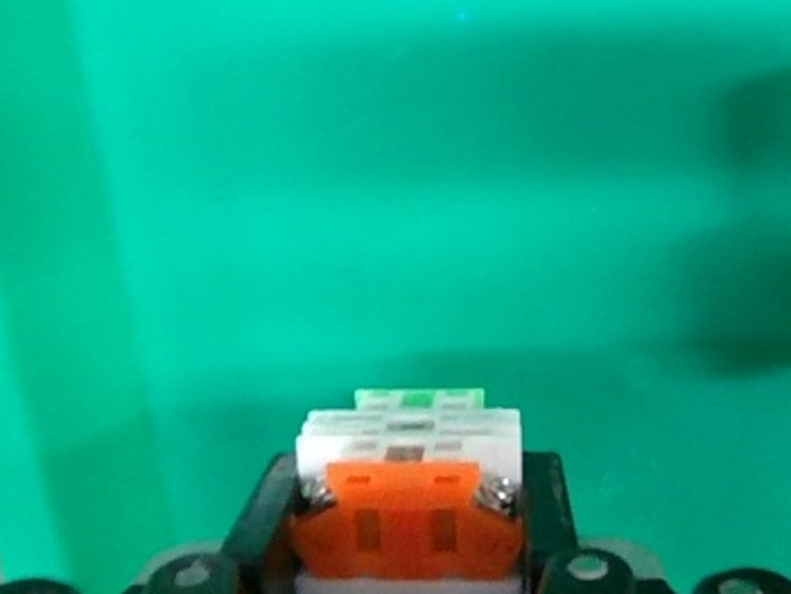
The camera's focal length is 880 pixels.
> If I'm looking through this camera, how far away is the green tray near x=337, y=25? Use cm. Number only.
16.7
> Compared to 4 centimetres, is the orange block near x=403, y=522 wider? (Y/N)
N.
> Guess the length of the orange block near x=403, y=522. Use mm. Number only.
36
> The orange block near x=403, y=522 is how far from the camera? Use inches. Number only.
5.4
